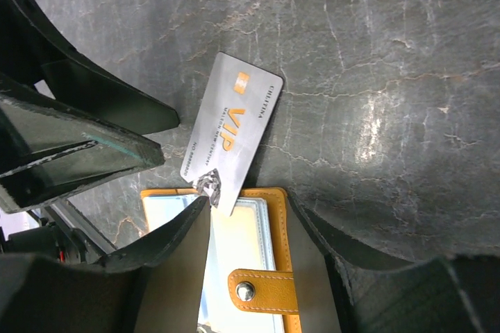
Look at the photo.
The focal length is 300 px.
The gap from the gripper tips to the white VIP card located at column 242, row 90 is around six centimetres.
